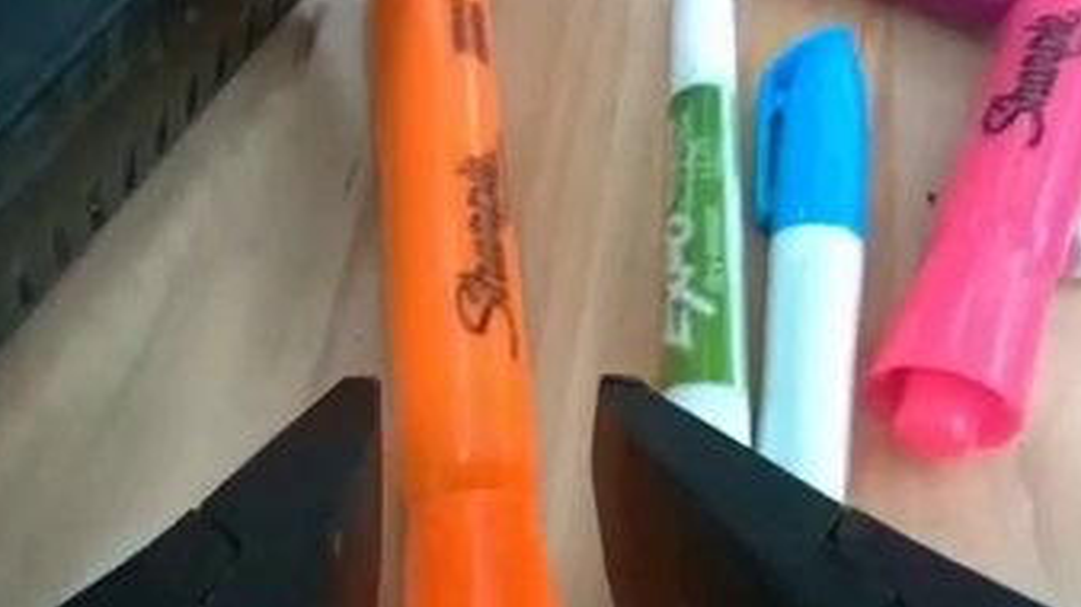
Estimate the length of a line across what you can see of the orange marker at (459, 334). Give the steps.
Actual size ≈ 1.7 cm
Endpoints: (392, 339), (526, 331)
Size in pixels = √((526 - 392)² + (339 - 331)²) = 134 px
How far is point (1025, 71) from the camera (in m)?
0.152
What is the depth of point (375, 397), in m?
0.101
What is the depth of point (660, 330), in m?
0.144
